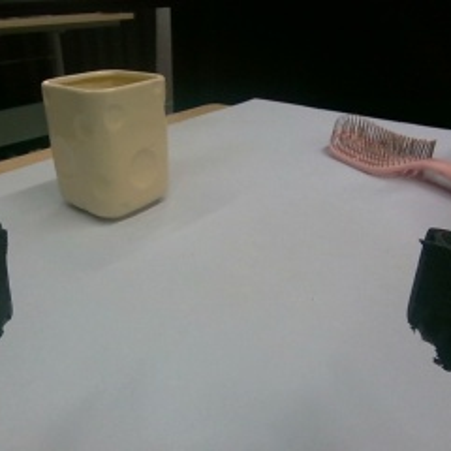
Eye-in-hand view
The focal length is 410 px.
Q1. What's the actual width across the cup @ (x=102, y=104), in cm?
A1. 9.8 centimeters

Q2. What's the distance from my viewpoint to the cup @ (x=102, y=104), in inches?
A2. 11.7 inches

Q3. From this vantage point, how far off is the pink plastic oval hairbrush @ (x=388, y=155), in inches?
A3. 17.3 inches

